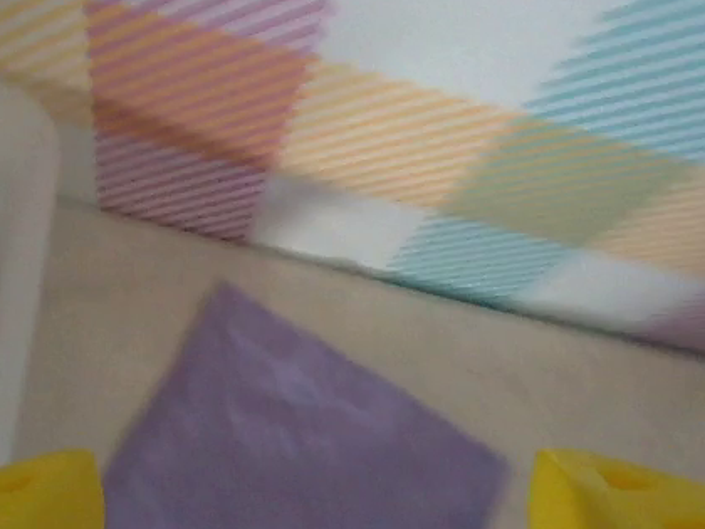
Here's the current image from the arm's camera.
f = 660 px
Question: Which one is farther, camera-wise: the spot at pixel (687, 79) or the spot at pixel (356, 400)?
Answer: the spot at pixel (356, 400)

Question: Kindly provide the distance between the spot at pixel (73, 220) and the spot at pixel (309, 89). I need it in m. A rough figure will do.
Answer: 0.18 metres

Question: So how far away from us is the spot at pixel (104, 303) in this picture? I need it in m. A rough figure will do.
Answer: 0.35 metres

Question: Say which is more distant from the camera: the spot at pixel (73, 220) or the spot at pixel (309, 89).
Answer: the spot at pixel (73, 220)

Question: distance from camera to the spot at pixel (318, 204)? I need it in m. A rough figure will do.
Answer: 0.35 metres

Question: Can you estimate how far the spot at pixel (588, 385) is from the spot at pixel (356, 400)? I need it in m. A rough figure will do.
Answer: 0.15 metres

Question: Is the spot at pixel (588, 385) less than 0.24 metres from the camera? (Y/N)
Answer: N

